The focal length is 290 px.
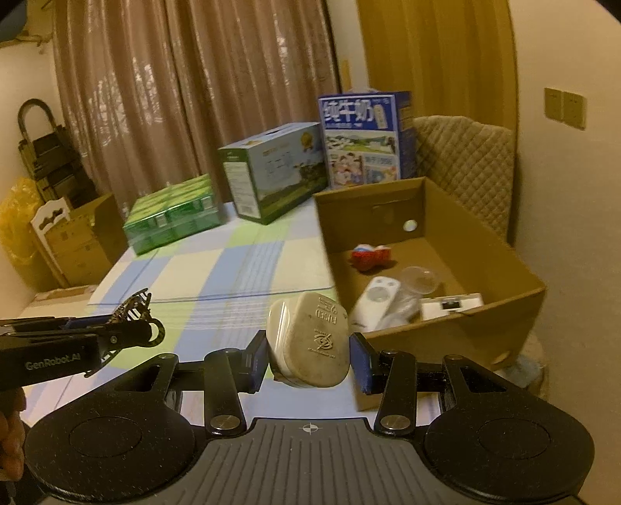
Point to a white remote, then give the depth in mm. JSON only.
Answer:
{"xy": [375, 301], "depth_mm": 376}

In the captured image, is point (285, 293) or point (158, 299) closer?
point (285, 293)

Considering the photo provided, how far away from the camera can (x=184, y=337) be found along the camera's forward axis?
442 millimetres

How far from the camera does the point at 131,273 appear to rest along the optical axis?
64.5 cm

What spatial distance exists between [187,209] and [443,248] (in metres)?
0.61

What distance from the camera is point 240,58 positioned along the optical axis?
4.105 ft

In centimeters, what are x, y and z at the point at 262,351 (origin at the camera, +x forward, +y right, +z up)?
(11.7, -2.0, -3.4)

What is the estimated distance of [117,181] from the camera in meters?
1.63

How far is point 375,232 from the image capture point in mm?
545

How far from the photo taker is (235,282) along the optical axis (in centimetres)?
54.9

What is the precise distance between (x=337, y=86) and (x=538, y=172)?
3.595ft

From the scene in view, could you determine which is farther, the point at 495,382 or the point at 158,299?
the point at 158,299

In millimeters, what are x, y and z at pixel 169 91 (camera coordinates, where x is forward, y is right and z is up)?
(1318, -821, 1040)

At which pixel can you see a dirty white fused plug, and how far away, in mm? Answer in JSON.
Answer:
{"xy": [311, 342], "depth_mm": 126}

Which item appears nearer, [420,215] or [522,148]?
[420,215]

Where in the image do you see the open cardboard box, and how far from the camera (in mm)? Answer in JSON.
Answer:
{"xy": [446, 342], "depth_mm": 240}

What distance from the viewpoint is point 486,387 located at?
0.228 feet

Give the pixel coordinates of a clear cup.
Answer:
(421, 282)

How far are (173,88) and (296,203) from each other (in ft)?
4.09

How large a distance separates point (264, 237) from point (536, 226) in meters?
0.84

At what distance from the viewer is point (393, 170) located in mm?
656
